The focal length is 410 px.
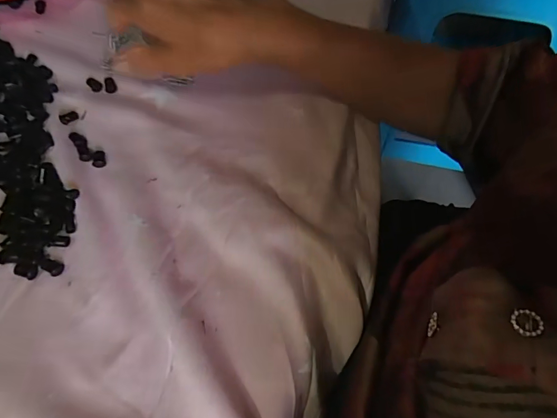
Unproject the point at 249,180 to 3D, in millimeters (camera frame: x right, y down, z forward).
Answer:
(-22, -23, 325)

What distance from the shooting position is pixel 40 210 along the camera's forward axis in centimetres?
31.9

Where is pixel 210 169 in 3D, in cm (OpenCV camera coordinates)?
(-5.3, -3.1, 32.8)

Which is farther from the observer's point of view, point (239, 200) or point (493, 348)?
point (239, 200)

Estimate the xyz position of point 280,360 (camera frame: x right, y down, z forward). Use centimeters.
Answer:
(0.2, 9.6, 26.4)

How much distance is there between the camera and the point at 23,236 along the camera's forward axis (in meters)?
0.312

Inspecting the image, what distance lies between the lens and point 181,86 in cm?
37.8

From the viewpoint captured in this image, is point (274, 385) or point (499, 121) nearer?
point (274, 385)

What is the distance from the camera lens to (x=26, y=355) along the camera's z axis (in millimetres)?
271

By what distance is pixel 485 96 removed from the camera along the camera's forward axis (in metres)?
0.299

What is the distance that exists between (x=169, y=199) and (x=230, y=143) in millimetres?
69

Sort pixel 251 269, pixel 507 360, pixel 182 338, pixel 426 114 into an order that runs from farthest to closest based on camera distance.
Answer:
pixel 426 114
pixel 251 269
pixel 182 338
pixel 507 360

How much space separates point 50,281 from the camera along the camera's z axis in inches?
11.61

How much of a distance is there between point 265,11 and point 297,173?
0.125m

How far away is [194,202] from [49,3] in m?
0.313

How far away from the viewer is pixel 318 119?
0.355 m

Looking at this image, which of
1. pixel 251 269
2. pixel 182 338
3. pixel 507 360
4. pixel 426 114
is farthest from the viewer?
pixel 426 114

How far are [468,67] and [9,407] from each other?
0.384 meters

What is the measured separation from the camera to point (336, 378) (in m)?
0.296

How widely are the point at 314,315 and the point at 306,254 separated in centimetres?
4.2

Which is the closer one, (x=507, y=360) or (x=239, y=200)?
(x=507, y=360)

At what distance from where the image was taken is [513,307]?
156 millimetres

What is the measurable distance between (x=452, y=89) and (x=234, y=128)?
0.183 meters
